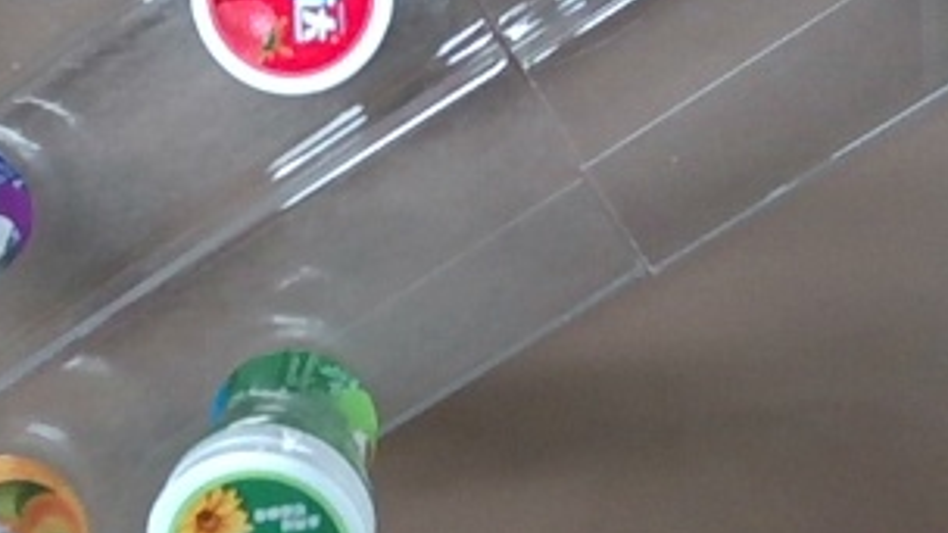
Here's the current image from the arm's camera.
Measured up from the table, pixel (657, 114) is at 0 mm.
